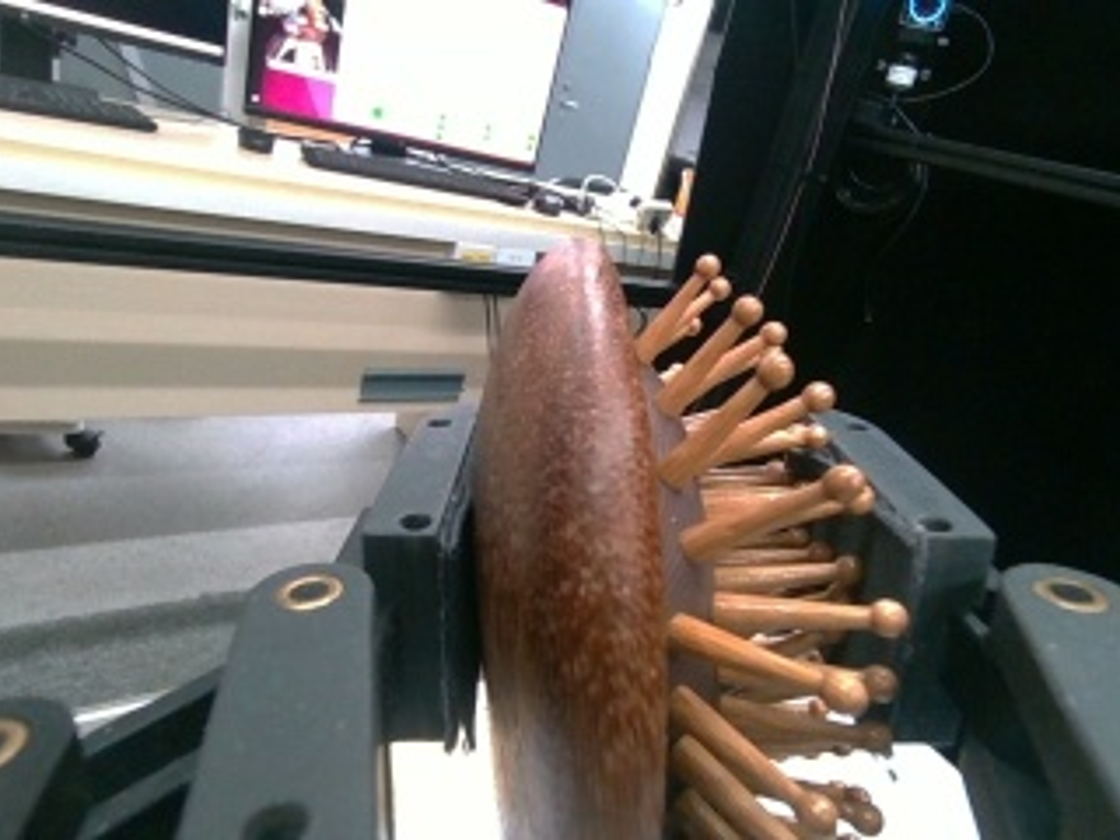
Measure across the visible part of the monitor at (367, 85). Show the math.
Actual size: about 61.1 cm
Edge pixels: (246, 85), (551, 85)
Size in the image = 551 - 246 = 305 px
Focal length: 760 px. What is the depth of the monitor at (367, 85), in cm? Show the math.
Distance from the camera = focal length * actual size / size in the image = 760 * 61.1 / 305 = 152.2 cm
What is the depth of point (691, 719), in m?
0.08
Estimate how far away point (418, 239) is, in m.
1.29
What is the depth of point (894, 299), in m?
1.35
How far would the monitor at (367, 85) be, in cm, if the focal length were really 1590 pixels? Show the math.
Distance from the camera = focal length * actual size / size in the image = 1590 * 61.1 / 305 = 318.5 cm
